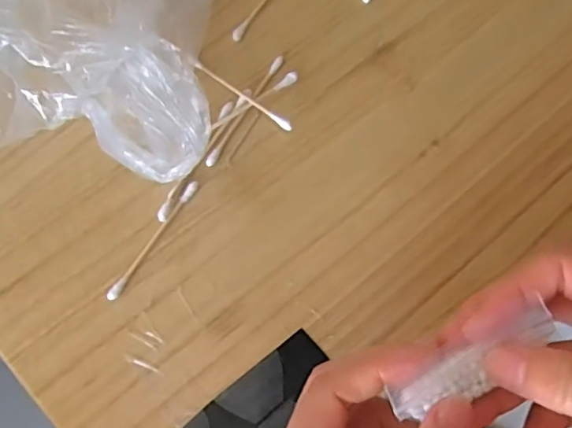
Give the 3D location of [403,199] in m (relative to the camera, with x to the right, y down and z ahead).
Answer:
(0.062, -0.008, 0.298)

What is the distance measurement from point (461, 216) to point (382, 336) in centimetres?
7.4

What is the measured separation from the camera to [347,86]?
308mm

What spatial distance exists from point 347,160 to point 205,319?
0.365 feet

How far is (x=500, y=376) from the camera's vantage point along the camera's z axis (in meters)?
0.20

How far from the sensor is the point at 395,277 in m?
0.29

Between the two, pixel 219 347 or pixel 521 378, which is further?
pixel 219 347

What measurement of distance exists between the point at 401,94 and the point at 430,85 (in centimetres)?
1.8

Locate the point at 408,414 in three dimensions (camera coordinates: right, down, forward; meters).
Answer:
(0.045, 0.073, 0.207)

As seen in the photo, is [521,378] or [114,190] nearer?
[521,378]

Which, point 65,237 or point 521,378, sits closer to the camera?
point 521,378

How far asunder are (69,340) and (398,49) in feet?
0.76

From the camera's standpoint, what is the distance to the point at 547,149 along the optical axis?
0.996ft

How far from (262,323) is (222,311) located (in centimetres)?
2.1

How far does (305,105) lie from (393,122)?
0.05 meters

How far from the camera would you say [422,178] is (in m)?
0.30

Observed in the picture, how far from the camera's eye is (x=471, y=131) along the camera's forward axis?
305 millimetres

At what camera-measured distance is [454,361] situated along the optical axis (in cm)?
21.2

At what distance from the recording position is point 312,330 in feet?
0.93

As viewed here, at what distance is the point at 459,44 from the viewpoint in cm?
31.6

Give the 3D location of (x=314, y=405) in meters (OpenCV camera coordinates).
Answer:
(0.011, 0.072, 0.212)
